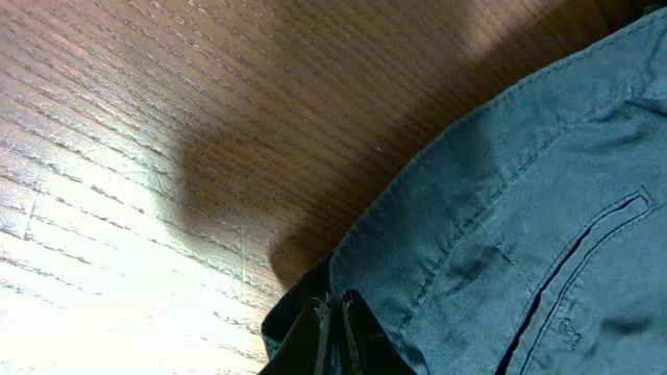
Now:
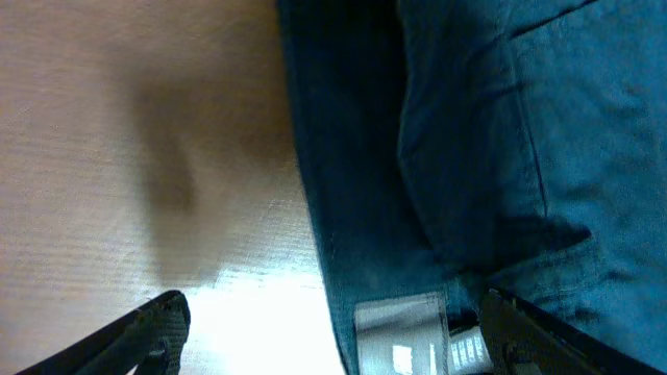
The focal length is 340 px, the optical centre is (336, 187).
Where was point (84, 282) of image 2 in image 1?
out of view
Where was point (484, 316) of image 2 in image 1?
on the gripper
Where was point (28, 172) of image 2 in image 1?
out of view
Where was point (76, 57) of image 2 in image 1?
out of view
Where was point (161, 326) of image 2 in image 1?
on the gripper
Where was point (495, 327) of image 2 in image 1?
on the gripper
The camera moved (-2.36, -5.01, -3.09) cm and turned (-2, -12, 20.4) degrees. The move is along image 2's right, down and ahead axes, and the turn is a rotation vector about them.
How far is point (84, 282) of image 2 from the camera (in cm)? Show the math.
Match in image 1: out of view, so can't triangulate
Estimated depth ~ 12.0 cm
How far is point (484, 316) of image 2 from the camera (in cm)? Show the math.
Match in image 1: it moves with the camera, so can't triangulate
Estimated depth ~ 9.5 cm
